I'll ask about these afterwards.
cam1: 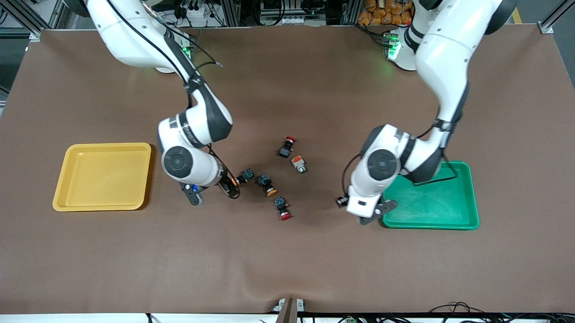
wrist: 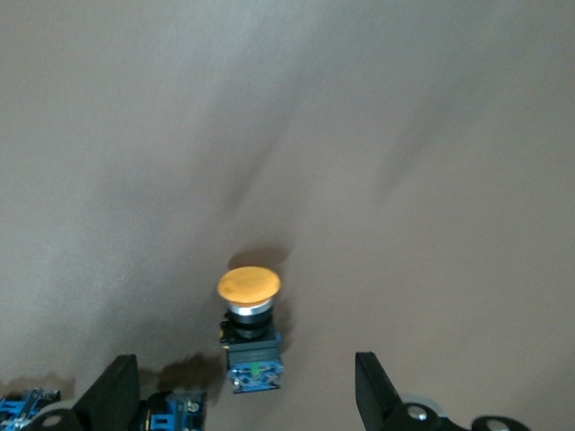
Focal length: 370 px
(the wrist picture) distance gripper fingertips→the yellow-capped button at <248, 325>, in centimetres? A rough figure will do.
7 cm.
